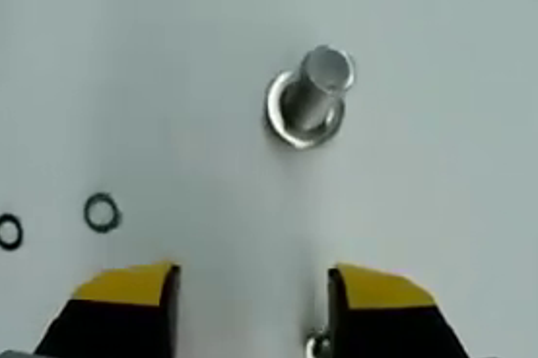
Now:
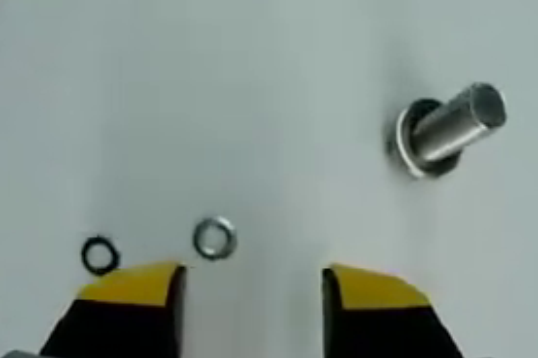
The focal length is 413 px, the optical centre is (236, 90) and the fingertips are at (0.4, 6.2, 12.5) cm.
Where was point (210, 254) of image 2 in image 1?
[98, 227]
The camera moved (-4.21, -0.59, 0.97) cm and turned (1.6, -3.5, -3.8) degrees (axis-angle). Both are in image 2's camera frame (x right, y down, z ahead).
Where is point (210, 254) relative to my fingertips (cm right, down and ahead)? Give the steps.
Match in image 1: (98, 227)
Lens distortion: too large to triangulate
Depth by eye ≈ 16.8 cm
Right of the camera ≈ -1.1 cm
Down from the camera ≈ 7.1 cm
Offset = (right, down, depth) − fingertips = (-1.1, 7.1, 16.8) − (0.4, 6.2, 12.5) = (-1.5, 0.9, 4.3) cm
Would the fingertips close on that exact spot? no
